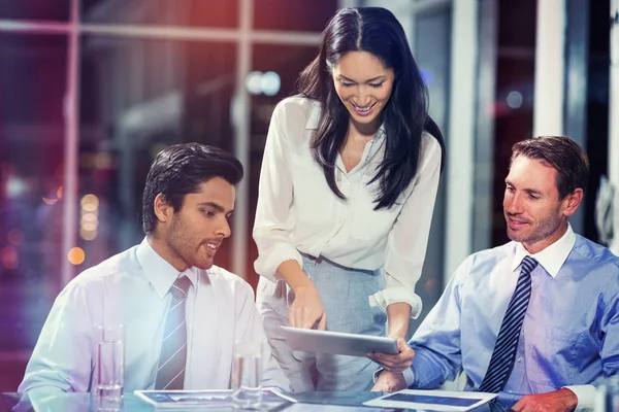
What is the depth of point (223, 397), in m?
2.715
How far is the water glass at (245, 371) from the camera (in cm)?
265.4
